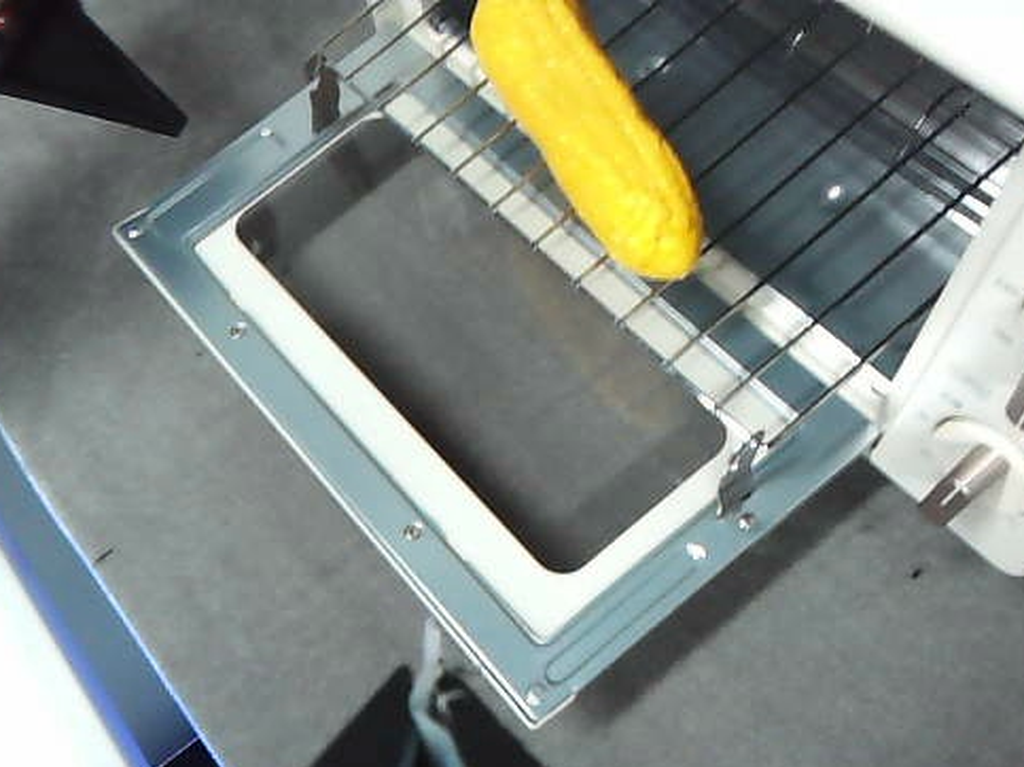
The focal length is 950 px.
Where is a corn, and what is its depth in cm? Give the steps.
Pixel: (586, 132)
Edges: (541, 154), (632, 92)
Span in pixels = sqrt((632 - 541)**2 + (154 - 92)**2) = 110 px
Physical span ~ 3.6 cm
Depth = focal length * physical span / span in pixels = 950 * 3.6 / 110 = 31.1 cm
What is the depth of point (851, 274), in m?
0.397
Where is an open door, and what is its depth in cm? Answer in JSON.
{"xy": [369, 424], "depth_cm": 38.2}
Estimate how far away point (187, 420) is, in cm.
44.0
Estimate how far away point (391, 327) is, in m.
0.439
